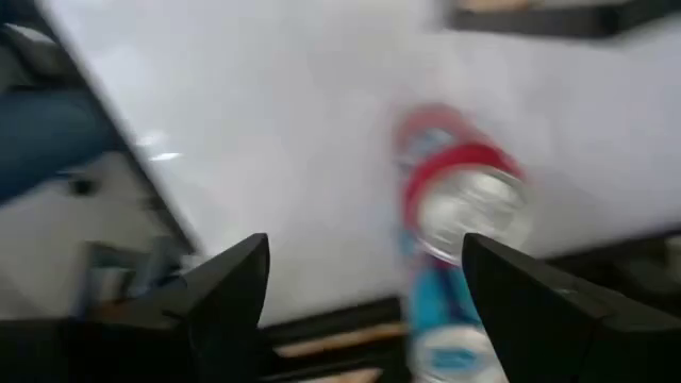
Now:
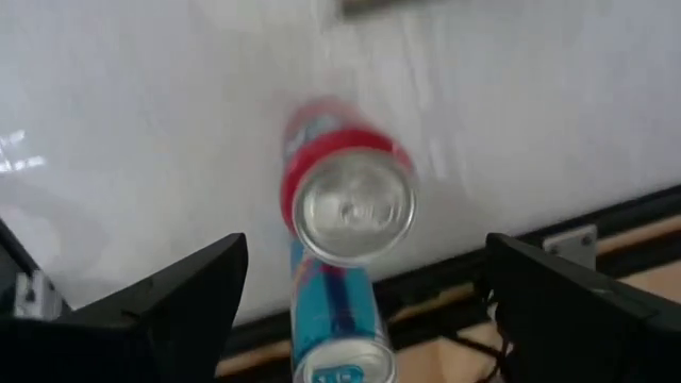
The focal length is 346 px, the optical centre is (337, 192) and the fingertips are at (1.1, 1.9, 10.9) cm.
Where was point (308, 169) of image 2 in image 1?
[426, 182]
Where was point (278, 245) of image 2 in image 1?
[385, 237]
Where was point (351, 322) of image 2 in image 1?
[461, 312]
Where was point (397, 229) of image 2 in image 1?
[509, 232]
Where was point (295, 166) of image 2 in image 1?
[412, 178]
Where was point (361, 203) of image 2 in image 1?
[475, 211]
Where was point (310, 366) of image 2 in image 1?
[425, 346]
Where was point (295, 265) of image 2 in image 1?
[403, 256]
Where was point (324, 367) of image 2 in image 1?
[437, 349]
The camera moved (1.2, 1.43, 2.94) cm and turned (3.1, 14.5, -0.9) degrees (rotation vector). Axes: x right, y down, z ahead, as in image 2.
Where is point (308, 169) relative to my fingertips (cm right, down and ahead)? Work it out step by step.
In image 1: (426, 182)
Lens distortion: small
Corrected for the turn = (426, 182) rotated by (-3.1, -14.5, 0.9) degrees = (337, 202)
Parallax in y = 202 - 169 = 33 px
Pixels from centre = 202 - 192 = 10 px
Depth = (focal length * move down - pixels from centre * move ahead) / parallax = (346 * 1.43 - 10 * 2.94) / 33 = (494.78 - 29.4) / 33 = 465.38 / 33 = 14.1 cm
Right of the camera = (x - centre x) * depth / focal length = (308 - 337) * 14.1 / 346 = -1.2 cm
Down from the camera = (y - centre y) * depth / focal length = (169 - 192) * 14.1 / 346 = -0.9 cm
From the fingertips = (right, down, depth) - fingertips = (-1.2, -0.9, 14.1) - (1.1, 1.9, 10.9) = (-2.3, -2.8, 3.2) cm
Would closing now pinch that exact spot? no
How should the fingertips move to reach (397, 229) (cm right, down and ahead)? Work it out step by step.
In image 1: (509, 232)
Lens distortion: small
Corrected for the turn = (509, 232) rotated by (-3.1, -14.5, 0.9) degrees = (410, 249)
Parallax in y = 249 - 229 = 20 px
Pixels from centre = 249 - 192 = 57 px
Depth = (focal length * move down - pixels from centre * move ahead) / parallax = (346 * 1.43 - 57 * 2.94) / 20 = (494.78 - 167.58) / 20 = 327.2 / 20 = 16.4 cm
Right of the camera = (x - centre x) * depth / focal length = (397 - 337) * 16.4 / 346 = 2.8 cm
Down from the camera = (y - centre y) * depth / focal length = (229 - 192) * 16.4 / 346 = 1.8 cm
From the fingertips = (right, down, depth) - fingertips = (2.8, 1.8, 16.4) - (1.1, 1.9, 10.9) = (1.7, -0.1, 5.5) cm
Would closing now pinch that exact spot? no
